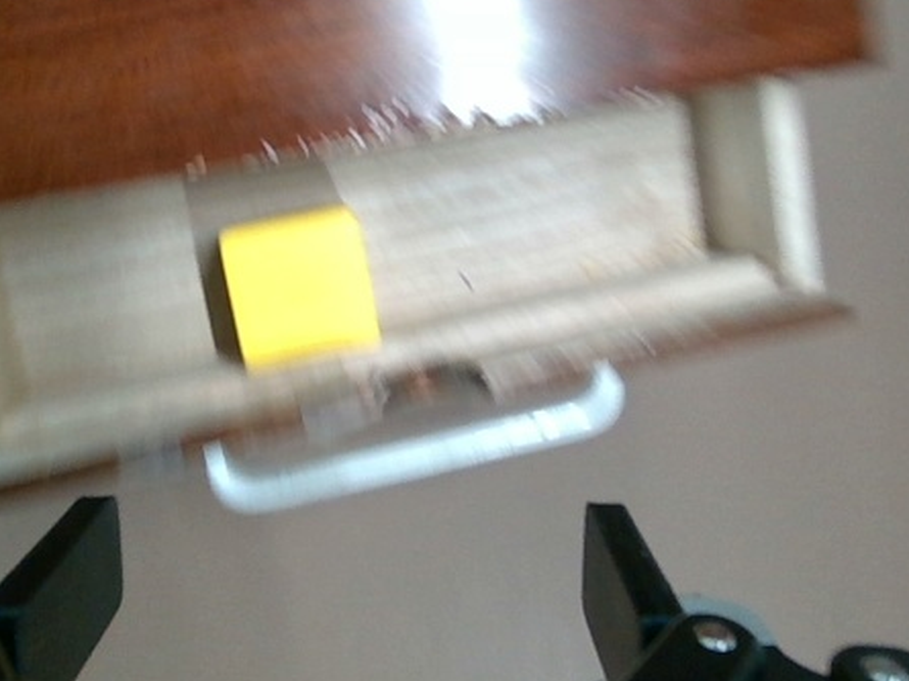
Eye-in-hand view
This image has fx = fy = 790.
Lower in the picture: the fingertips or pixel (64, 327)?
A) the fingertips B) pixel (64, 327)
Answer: A
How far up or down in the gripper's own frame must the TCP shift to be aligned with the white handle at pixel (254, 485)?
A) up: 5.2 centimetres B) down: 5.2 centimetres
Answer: B
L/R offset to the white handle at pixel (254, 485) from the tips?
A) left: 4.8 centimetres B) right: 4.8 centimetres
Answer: A
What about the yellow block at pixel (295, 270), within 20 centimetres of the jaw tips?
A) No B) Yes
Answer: B
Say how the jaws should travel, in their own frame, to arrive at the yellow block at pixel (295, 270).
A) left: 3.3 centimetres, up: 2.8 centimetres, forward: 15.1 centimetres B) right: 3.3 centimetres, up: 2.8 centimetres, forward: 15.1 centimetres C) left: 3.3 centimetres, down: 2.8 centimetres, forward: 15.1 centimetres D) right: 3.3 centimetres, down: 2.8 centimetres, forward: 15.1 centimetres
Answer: A
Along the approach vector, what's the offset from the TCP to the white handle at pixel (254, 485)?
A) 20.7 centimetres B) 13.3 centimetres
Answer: B
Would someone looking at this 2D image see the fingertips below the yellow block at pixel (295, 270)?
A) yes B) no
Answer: A
